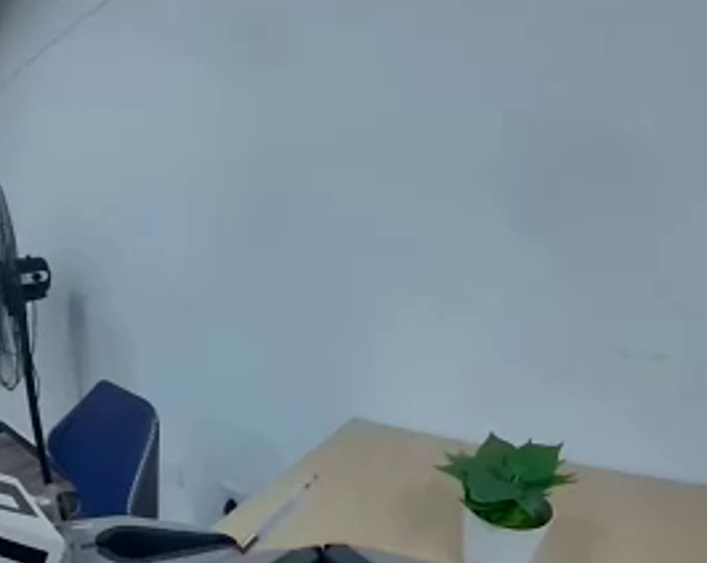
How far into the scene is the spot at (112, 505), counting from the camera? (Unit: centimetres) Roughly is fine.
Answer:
about 64cm
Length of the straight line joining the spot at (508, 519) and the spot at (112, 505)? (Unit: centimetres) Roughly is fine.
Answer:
about 73cm
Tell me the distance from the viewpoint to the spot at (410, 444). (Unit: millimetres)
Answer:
about 781mm
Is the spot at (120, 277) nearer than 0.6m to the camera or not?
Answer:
no
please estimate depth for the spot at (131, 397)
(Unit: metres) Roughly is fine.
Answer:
about 0.79m
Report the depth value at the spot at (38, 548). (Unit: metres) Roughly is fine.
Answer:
about 0.12m
